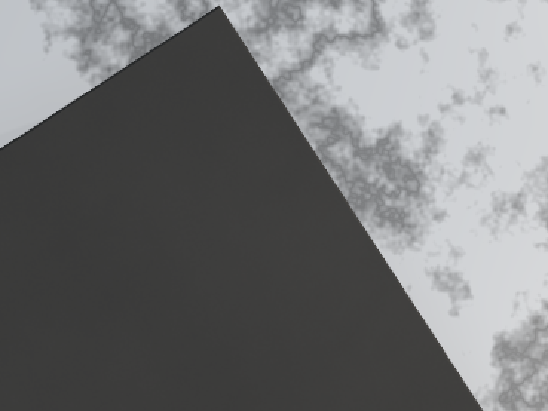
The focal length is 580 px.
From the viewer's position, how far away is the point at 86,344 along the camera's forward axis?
0.504 ft

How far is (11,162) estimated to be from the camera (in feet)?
0.486

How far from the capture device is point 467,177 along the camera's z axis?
24.7 centimetres

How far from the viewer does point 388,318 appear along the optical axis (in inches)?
6.74

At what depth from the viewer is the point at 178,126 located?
15.7 centimetres

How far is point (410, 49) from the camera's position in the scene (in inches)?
9.49
